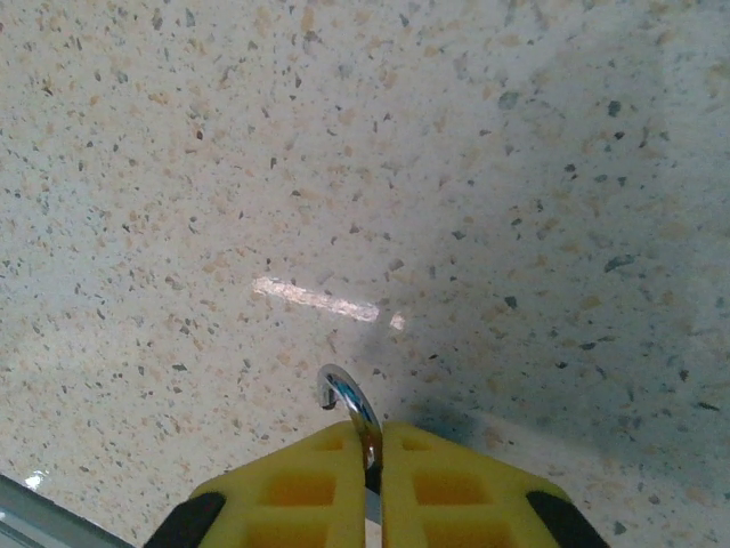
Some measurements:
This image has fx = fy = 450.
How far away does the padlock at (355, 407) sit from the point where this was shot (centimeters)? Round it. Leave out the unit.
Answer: 9
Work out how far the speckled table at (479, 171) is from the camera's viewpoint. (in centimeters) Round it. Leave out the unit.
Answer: 9
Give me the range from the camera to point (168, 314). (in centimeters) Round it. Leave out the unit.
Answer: 13
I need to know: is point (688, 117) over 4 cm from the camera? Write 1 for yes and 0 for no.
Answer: 1
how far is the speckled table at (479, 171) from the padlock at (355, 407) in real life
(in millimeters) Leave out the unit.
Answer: 53
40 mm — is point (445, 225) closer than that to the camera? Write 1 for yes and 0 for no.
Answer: 0
